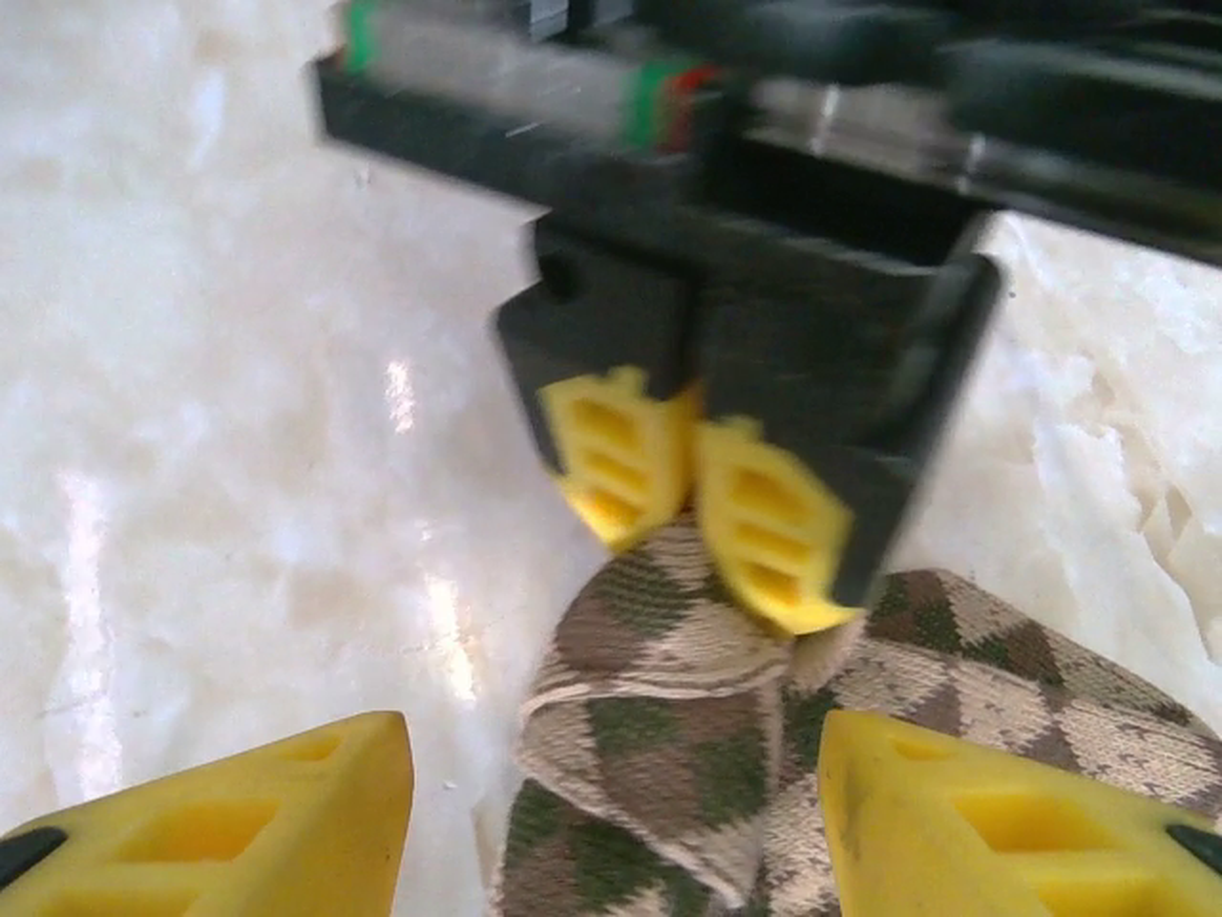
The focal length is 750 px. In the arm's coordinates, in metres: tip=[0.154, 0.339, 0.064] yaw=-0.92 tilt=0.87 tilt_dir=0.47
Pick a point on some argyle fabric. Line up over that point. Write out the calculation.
Argyle fabric: pixel (669, 801)
Going straight down, the gripper lands at: (588, 755)
Offset right in the picture ≈ 0.011 m
Offset up in the picture ≈ -0.006 m
Picture right, in the arm's axes = (cos(yaw), sin(yaw)) = (cos(-0.92), sin(-0.92)) = (0.606, -0.796)
Picture up, in the arm's axes = (-sin(yaw), cos(yaw)) = (0.796, 0.606)
Move = offset right * picture right + offset up * picture up = 0.011 * (0.606, -0.796) + (-0.006) * (0.796, 0.606) = (0.002, -0.012) m
New position = tip + move = (0.154, 0.339) + (0.002, -0.012) = (0.156, 0.327) m
Distance to move = sqrt(0.002^2 + (-0.012)^2) = 0.012 m
Lined up already (within 0.02 m)? 0.012 < 0.02, so yes
